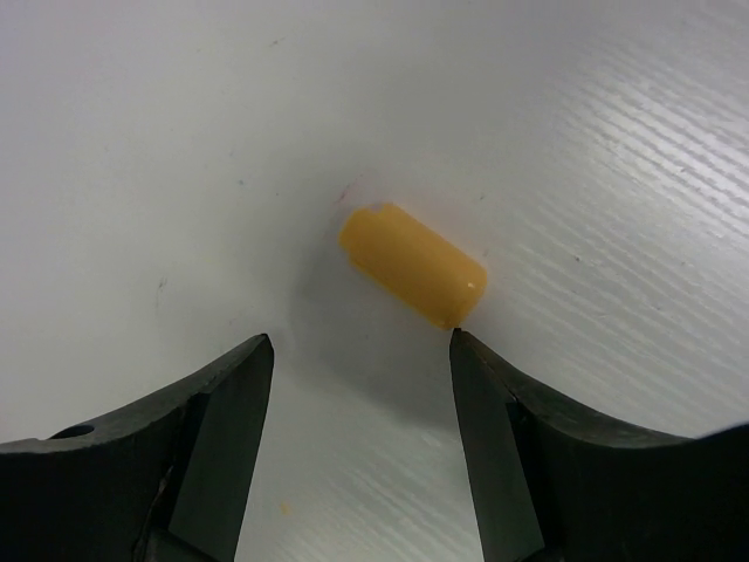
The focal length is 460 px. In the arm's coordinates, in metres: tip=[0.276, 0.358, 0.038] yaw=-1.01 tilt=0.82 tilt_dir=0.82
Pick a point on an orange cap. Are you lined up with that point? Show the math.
Orange cap: at (389, 245)
Going straight down, the gripper lands at: (368, 338)
Offset right in the picture ≈ 0.010 m
Offset up in the picture ≈ 0.031 m
Picture right, in the arm's axes = (cos(yaw), sin(yaw)) = (cos(-1.01), sin(-1.01)) = (0.532, -0.847)
Picture up, in the arm's axes = (-sin(yaw), cos(yaw)) = (0.847, 0.532)
Move = offset right × picture right + offset up × picture up = 0.010 × (0.532, -0.847) + 0.031 × (0.847, 0.532) = (0.032, 0.008) m
New position = tip + move = (0.276, 0.358) + (0.032, 0.008) = (0.308, 0.366) m
Distance to move = √(0.032² + 0.008²) = 0.033 m
Lined up (within 0.02 m)? 0.033 ≥ 0.02, so no
